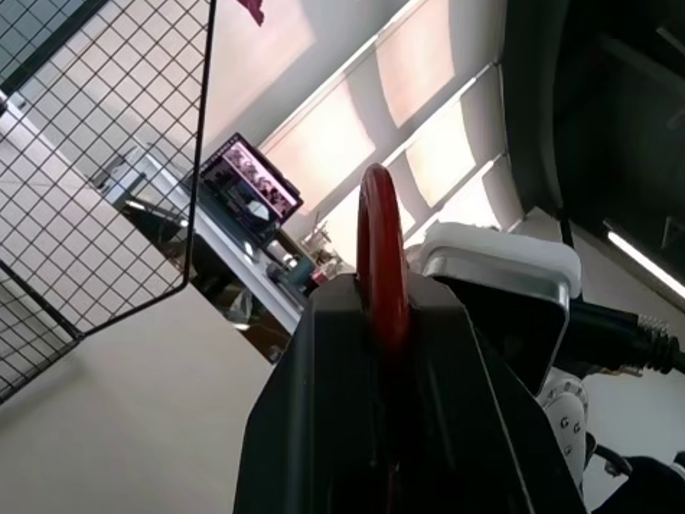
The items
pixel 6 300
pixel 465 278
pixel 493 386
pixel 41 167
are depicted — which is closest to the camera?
pixel 493 386

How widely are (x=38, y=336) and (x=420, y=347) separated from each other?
28.2cm

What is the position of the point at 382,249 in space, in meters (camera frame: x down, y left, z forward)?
(-0.001, -0.005, 0.076)

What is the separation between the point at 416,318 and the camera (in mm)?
75

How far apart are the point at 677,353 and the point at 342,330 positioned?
12.3 centimetres

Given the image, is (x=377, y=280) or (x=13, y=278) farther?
(x=13, y=278)

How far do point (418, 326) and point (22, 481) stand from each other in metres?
0.202

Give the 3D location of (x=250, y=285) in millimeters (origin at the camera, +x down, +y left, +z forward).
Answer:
(64, 206, 1272)

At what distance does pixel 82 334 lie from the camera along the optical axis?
0.326 metres

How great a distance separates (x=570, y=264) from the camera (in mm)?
150

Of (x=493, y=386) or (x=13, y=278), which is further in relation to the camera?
(x=13, y=278)

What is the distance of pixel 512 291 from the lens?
14.6cm

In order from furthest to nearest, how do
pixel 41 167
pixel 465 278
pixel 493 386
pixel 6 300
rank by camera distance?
pixel 41 167
pixel 6 300
pixel 465 278
pixel 493 386

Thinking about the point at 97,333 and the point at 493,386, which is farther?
the point at 97,333

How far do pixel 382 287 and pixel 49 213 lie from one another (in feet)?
1.386

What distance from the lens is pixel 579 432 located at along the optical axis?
0.235 meters

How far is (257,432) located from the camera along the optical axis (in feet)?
0.216

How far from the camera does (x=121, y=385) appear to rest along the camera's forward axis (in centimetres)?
32.3

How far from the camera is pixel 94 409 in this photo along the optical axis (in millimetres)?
282

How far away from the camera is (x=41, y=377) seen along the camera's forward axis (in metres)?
0.267

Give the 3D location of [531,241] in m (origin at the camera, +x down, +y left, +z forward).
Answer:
(-0.004, -0.050, 0.154)
